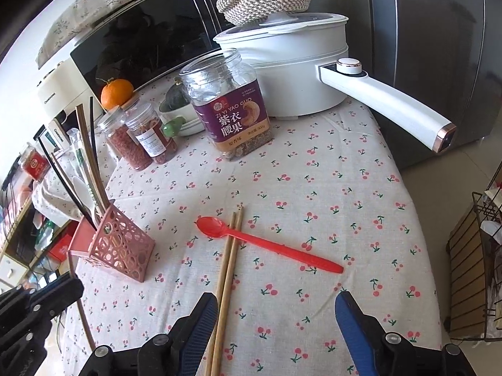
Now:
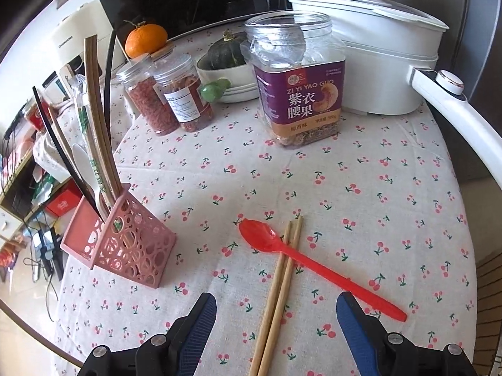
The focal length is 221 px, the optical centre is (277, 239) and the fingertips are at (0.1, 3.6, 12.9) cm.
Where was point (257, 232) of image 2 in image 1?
[210, 225]
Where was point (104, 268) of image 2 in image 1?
[98, 259]
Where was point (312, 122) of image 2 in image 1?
[245, 135]
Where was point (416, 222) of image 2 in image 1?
[343, 190]
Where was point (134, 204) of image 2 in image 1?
[118, 214]
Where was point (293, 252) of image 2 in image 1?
[237, 234]
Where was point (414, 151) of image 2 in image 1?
[340, 136]
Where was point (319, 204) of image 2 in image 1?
[256, 195]
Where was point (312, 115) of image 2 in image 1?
[243, 129]
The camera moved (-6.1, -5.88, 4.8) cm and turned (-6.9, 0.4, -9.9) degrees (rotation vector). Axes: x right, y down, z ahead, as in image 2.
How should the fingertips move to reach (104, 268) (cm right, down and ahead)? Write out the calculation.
Same point in image 1: (98, 259)
Lens distortion: too large to triangulate
Depth by eye: about 13.7 cm
Right of the camera: about -14.1 cm
Down from the camera: about 2.3 cm
Offset = (right, down, depth) - fingertips = (-14.1, 2.3, 13.7) - (0.1, 3.6, 12.9) = (-14.2, -1.3, 0.8) cm
Between the fingers? no
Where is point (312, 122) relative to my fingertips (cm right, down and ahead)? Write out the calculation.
Same point in image 1: (245, 135)
Lens distortion: too large to triangulate
Depth by eye: about 23.2 cm
Right of the camera: about 4.1 cm
Down from the camera: about -13.8 cm
Offset = (right, down, depth) - fingertips = (4.1, -13.8, 23.2) - (0.1, 3.6, 12.9) = (4.0, -17.4, 10.3) cm
Between the fingers? no
